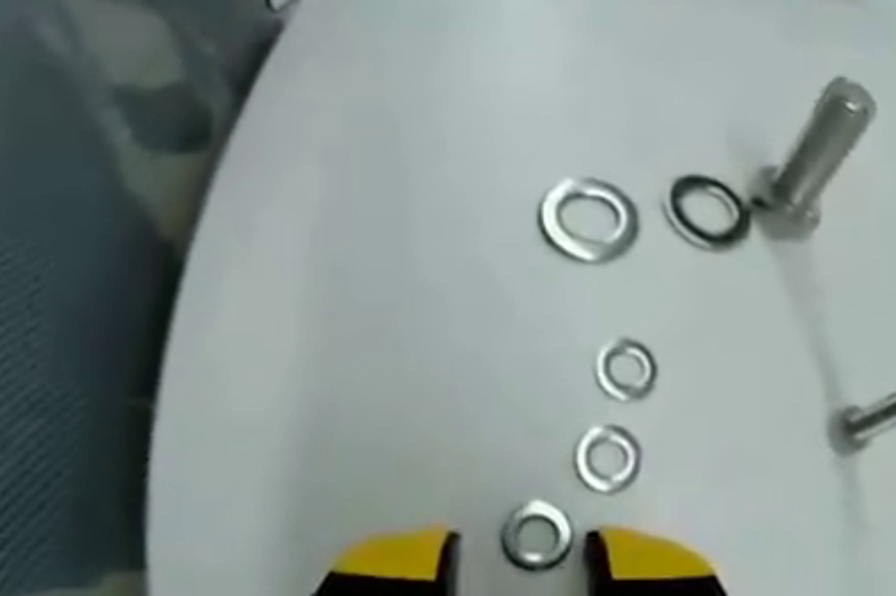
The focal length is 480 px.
If a hook dragged the small washer at (x=606, y=435) horizontally until it lined up with the picture's centre, would it move right or left?
A. left
B. right
-> A
Someone sharing the camera's viewpoint is told to glance toward the small washer at (x=606, y=435). With 12 o'clock straight ahead, should they glance nearer 3 o'clock or 9 o'clock?
A. 3 o'clock
B. 9 o'clock
-> A
